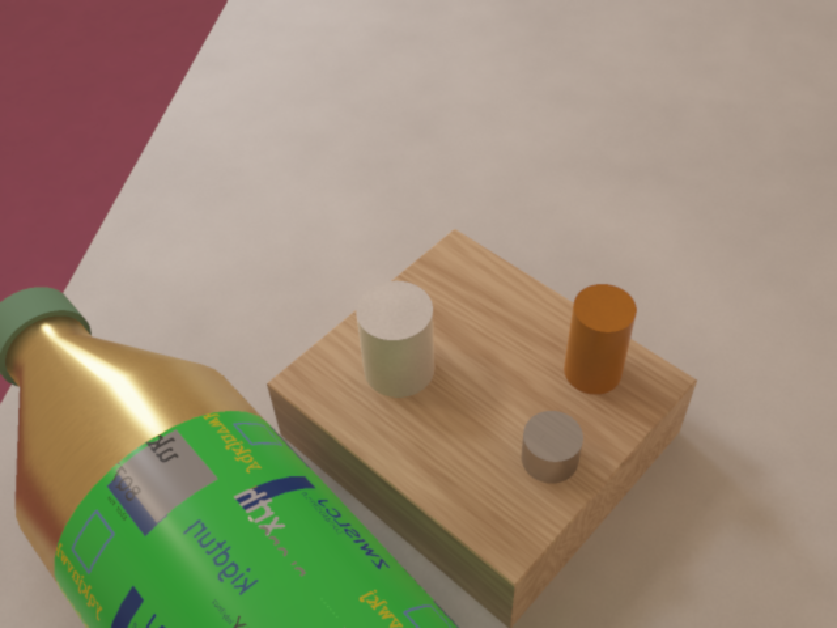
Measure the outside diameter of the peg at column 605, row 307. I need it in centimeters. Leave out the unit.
1.8
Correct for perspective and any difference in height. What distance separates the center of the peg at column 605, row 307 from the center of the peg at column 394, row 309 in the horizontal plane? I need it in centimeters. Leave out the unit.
5.9
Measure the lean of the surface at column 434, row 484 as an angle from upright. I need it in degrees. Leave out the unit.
90
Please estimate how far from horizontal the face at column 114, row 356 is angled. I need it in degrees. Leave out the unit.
35
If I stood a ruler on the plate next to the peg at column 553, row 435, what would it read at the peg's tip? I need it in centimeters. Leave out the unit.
1.2
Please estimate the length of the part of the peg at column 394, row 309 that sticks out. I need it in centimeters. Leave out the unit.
2.8
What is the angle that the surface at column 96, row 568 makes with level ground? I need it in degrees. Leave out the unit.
46
